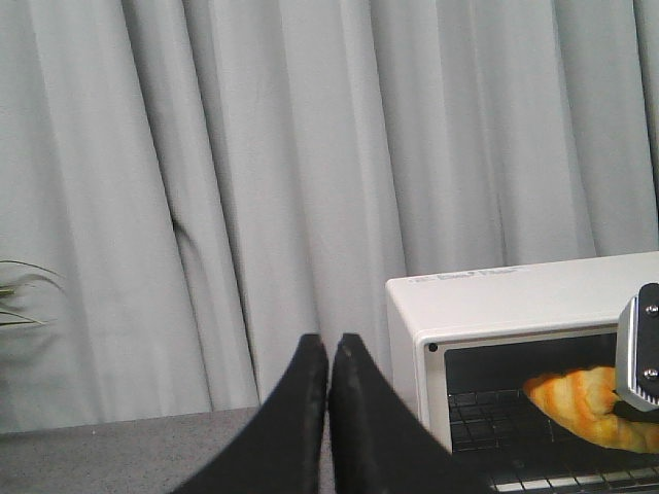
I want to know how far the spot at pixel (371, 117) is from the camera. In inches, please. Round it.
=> 28 in
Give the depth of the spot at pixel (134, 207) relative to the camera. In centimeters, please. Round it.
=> 73 cm
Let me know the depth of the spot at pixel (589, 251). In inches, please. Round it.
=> 29 in
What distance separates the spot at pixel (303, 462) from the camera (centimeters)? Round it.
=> 7 cm
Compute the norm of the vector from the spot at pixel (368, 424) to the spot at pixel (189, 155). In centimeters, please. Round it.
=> 70 cm
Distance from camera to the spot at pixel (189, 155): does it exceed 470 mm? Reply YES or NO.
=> YES
